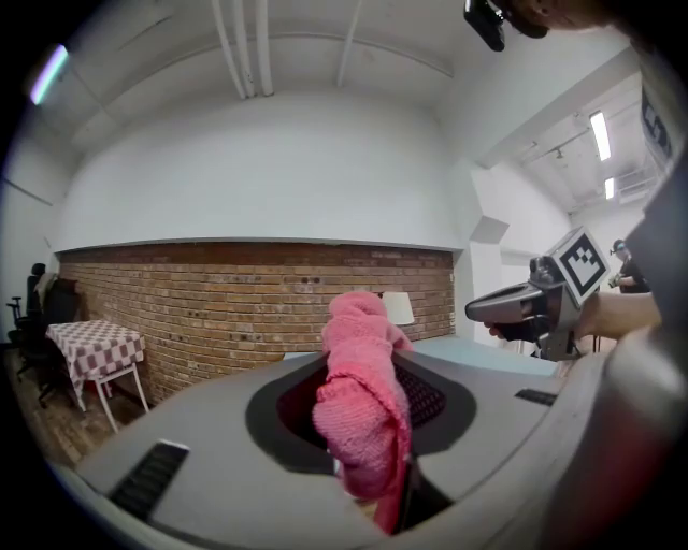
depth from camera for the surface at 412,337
About 1.031 m.
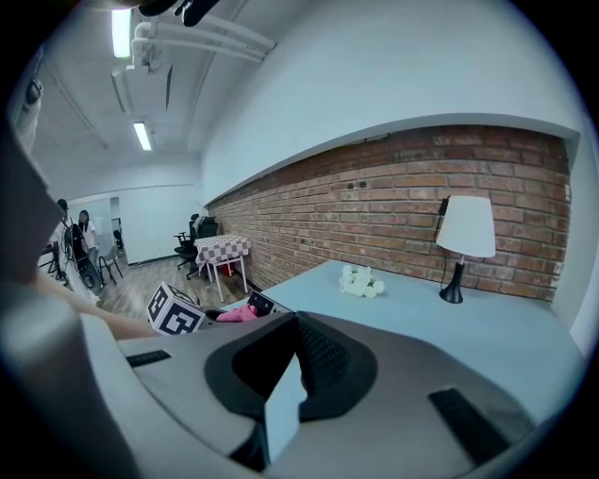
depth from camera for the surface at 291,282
About 0.613 m.
